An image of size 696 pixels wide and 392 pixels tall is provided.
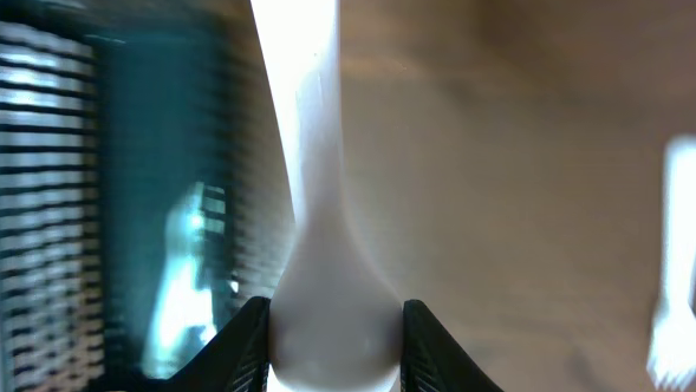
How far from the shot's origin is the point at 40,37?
22.0 centimetres

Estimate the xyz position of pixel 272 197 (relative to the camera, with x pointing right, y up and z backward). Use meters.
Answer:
(-0.056, -0.001, -0.282)

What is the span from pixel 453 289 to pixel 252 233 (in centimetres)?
15.3

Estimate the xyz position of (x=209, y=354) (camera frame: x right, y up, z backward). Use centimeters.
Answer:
(-2.5, -2.9, -6.9)

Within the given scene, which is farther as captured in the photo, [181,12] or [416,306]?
[181,12]

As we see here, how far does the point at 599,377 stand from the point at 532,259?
0.10 metres

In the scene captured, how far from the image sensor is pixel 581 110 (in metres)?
0.26

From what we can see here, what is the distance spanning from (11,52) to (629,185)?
390 millimetres

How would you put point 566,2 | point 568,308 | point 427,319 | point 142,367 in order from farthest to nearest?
point 142,367
point 568,308
point 566,2
point 427,319

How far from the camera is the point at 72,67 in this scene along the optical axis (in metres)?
0.24

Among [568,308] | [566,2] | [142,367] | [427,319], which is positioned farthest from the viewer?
[142,367]

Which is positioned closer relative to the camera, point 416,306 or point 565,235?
point 416,306

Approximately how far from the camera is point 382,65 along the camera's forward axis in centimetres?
26.5

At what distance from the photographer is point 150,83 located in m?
0.28

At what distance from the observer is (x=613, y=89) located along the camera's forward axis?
25.5 cm

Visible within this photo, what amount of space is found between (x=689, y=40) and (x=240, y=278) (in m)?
0.34

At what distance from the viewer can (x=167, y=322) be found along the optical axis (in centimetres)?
29.5

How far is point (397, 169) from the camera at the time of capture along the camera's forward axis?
27.3cm

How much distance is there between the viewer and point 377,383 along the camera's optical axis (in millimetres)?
102

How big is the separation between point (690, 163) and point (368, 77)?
0.721 feet

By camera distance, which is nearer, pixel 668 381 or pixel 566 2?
pixel 566 2

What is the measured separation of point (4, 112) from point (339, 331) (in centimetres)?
23.4

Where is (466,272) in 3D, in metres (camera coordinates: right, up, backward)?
(0.084, -0.054, -0.278)
